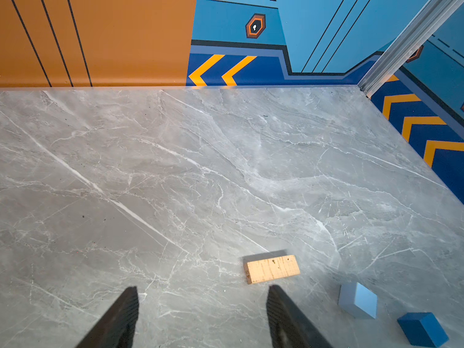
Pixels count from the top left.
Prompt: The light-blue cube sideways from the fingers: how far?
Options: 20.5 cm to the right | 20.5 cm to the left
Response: 20.5 cm to the right

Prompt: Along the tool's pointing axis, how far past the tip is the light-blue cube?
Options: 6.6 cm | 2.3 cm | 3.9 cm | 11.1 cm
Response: 11.1 cm

